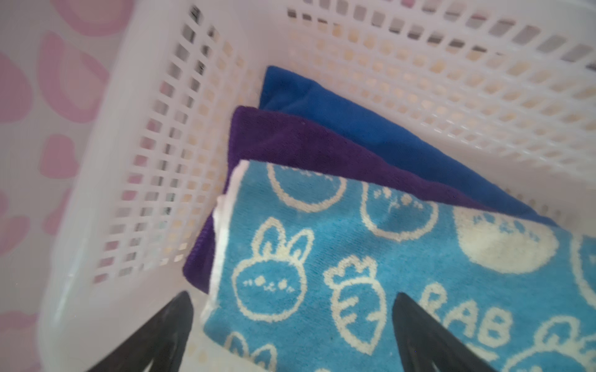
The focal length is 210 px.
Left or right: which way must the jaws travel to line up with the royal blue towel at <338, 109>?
right
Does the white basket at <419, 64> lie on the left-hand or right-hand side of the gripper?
right
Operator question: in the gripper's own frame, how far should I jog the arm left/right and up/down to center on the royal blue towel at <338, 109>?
right 3.9 centimetres; up 6.5 centimetres
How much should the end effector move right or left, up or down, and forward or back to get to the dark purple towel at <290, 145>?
right 0.2 centimetres; up 4.6 centimetres; forward 8.2 centimetres
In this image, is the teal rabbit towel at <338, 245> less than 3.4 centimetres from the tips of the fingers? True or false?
false
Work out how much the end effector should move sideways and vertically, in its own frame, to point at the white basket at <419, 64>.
right 8.3 centimetres; up 9.3 centimetres
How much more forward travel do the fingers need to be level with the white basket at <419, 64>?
8.5 centimetres
